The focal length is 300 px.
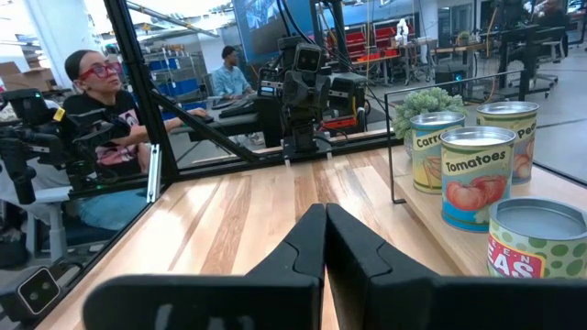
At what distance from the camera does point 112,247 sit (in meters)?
0.513

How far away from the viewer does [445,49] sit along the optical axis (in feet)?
14.269

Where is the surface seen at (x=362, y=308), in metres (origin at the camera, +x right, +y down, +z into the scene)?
(0.014, 0.030, 0.063)

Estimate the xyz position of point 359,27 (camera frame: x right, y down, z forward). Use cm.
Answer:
(91.5, -203.1, 430.9)

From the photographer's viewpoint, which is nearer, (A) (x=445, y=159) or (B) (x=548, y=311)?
(B) (x=548, y=311)

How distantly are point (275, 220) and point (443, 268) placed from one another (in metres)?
0.267

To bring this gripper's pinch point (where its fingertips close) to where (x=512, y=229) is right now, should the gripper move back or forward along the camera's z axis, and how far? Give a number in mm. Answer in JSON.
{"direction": "forward", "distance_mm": 106}

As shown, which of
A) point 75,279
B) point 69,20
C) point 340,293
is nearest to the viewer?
point 340,293

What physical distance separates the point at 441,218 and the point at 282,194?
12.62 inches

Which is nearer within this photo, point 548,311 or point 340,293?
point 548,311

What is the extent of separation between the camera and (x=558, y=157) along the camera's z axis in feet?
8.248

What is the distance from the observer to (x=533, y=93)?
13.106 feet

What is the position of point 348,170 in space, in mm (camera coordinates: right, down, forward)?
(114, 6, 665)

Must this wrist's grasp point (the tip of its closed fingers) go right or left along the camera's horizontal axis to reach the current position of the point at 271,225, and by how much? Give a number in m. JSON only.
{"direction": "left", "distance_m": 0.052}

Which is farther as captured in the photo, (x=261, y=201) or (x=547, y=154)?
(x=547, y=154)

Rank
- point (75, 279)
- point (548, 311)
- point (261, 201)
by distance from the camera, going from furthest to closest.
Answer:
1. point (261, 201)
2. point (75, 279)
3. point (548, 311)

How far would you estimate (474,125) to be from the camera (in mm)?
406

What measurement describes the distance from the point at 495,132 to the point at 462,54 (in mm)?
4817

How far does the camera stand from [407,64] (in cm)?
446.8

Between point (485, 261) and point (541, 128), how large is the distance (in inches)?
152.43

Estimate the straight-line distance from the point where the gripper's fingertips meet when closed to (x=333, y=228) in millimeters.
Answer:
24

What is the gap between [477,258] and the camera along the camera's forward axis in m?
0.280

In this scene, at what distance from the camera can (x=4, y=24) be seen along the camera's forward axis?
10.492ft

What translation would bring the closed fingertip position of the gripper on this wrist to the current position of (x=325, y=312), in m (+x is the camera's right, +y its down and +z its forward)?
(0.019, 0.132, 0.198)

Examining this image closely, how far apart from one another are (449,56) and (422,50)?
40.2cm

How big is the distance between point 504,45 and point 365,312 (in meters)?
5.094

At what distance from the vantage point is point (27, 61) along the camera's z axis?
332.7 cm
